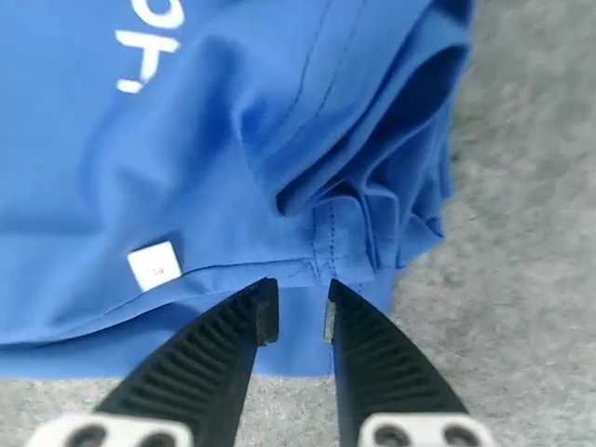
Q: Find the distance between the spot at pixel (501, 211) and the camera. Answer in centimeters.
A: 16.0 cm.
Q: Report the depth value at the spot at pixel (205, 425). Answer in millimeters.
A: 79 mm.
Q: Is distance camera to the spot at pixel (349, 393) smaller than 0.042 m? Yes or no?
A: No.
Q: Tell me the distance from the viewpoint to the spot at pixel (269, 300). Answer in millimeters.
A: 124 mm.
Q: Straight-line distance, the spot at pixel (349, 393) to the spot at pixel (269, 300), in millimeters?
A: 44 mm.
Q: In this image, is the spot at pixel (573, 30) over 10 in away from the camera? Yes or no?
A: No.
